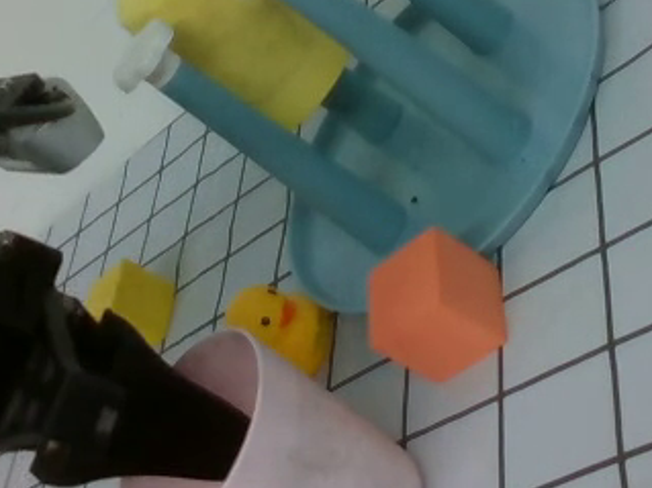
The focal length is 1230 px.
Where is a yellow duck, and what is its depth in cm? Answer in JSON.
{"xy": [293, 325], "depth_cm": 50.6}
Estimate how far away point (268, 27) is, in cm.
46.6
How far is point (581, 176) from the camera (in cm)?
46.0
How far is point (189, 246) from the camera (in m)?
0.66
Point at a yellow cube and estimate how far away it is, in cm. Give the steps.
Pixel: (140, 295)
Edge pixels: (97, 282), (170, 318)
Size in pixels = sqrt((170 - 97)**2 + (318 - 282)**2) = 81 px
True size ~ 4.1 cm
Depth = focal length * true size / size in pixels = 1230 * 4.1 / 81 = 62.3 cm
